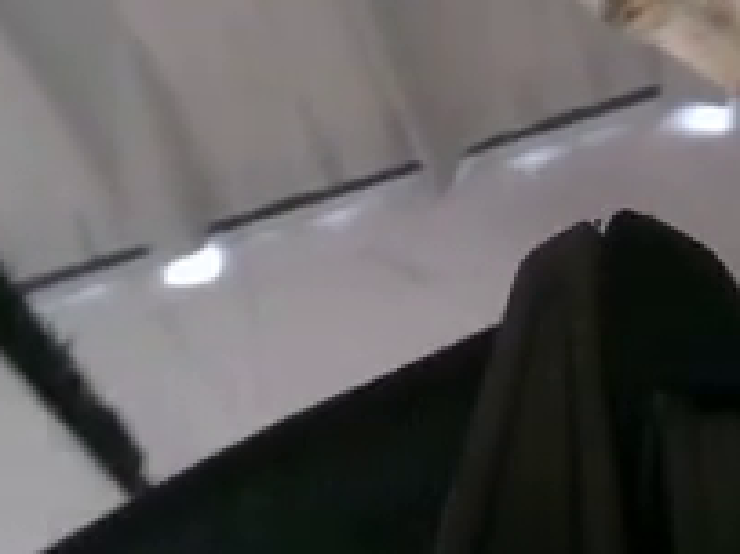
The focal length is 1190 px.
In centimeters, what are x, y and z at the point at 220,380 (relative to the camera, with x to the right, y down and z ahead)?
(-19.0, 14.1, 159.0)

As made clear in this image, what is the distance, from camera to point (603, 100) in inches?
67.49

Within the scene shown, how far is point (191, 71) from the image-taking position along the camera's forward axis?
1.603 meters

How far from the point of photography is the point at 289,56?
1.604 meters

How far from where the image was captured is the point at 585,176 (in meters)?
1.650

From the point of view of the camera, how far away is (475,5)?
1.578m

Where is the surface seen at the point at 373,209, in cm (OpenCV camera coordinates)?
(1.4, -9.5, 172.1)

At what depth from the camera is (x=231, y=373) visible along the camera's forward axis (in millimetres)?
1594

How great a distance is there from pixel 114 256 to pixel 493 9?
656 millimetres

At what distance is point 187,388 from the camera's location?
160.0 centimetres

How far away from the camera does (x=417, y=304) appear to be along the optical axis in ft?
5.211

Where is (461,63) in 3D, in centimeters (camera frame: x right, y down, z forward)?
(13.4, -29.4, 163.4)

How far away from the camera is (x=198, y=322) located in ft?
5.466
